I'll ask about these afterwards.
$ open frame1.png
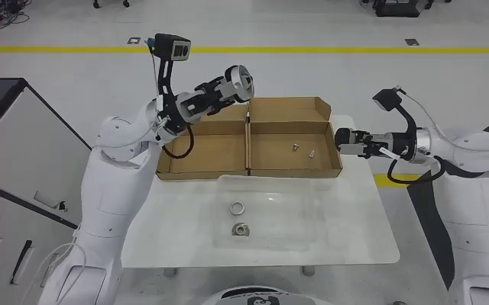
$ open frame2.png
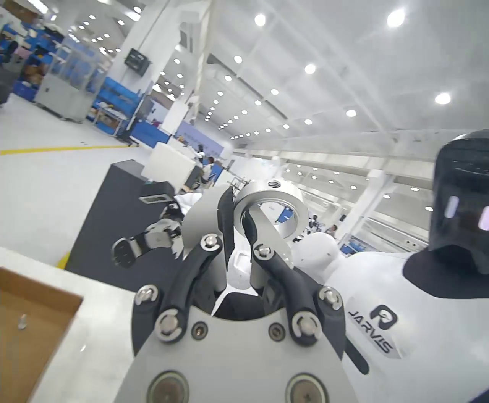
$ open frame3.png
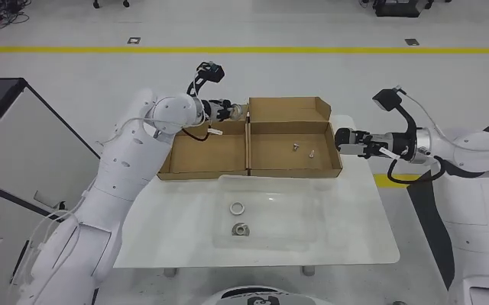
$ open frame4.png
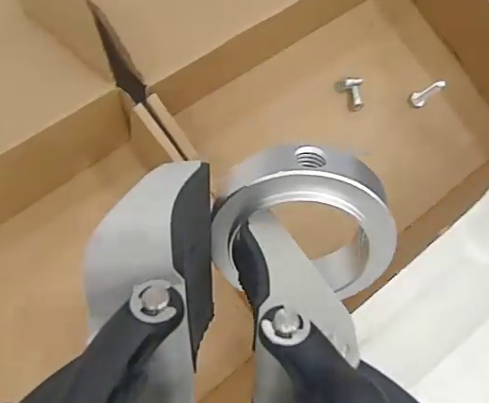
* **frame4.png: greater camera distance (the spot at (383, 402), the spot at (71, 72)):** the spot at (71, 72)
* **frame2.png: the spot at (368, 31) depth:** 2.92 m
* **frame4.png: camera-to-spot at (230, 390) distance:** 0.33 m
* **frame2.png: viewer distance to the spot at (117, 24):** 4.75 m
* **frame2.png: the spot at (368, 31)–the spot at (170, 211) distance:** 4.66 m
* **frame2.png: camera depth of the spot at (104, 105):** 5.16 m
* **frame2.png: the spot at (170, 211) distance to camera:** 0.44 m
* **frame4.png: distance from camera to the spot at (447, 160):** 0.44 m
